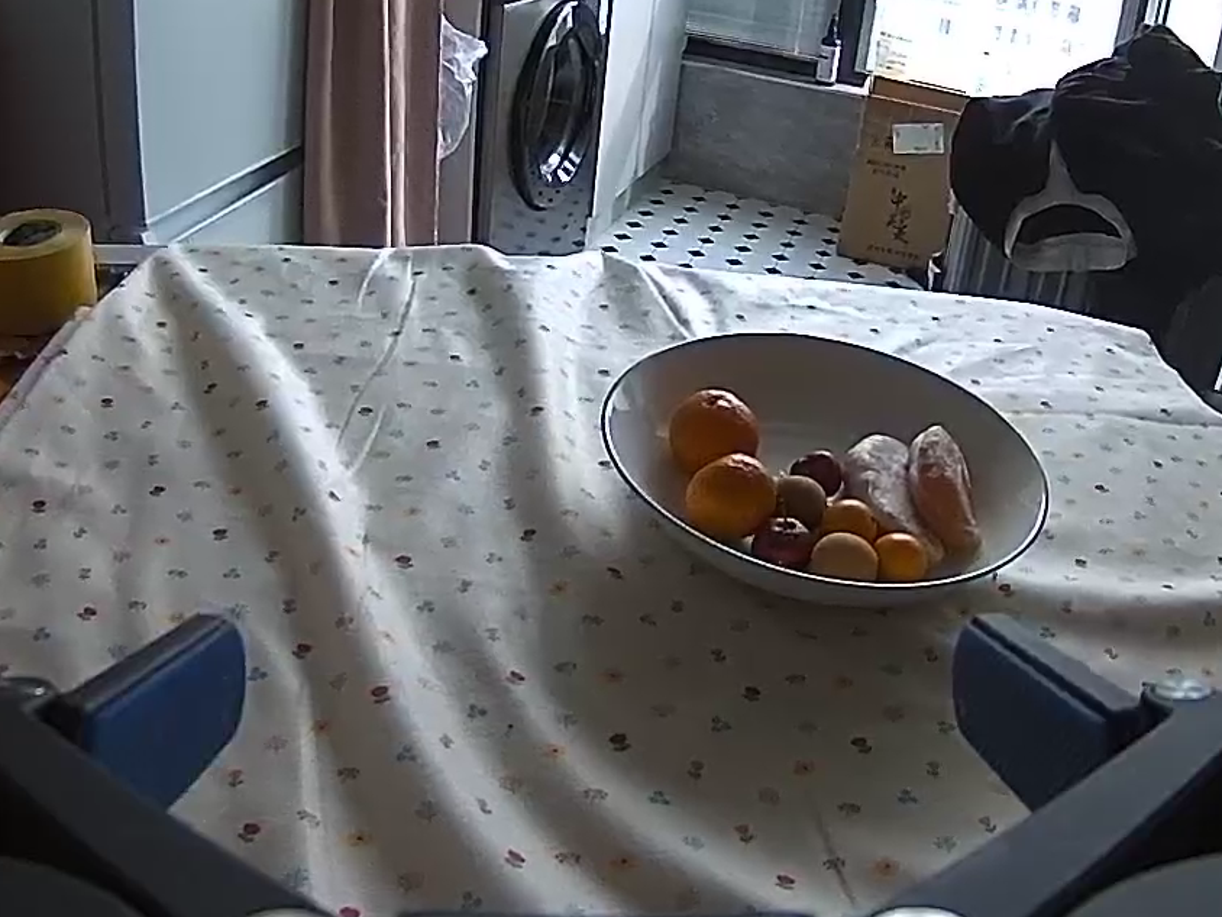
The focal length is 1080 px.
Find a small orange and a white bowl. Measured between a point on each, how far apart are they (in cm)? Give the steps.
Small orange: at (733, 496), depth ≈ 44.6 cm
White bowl: at (814, 390), depth ≈ 55.4 cm
Gap in the image plane ≈ 7.0 cm
Depth gap = 55.4 - 44.6 = 10.8 cm
Distance = √(gap in the image plane² + depth gap²) = √(7.0² + 10.8²) = 12.9 cm
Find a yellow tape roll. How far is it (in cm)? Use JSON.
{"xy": [25, 260], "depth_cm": 55.8}
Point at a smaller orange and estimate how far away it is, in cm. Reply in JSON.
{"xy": [902, 554], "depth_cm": 43.4}
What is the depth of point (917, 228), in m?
2.64
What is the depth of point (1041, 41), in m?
2.77
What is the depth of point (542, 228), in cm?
224.7
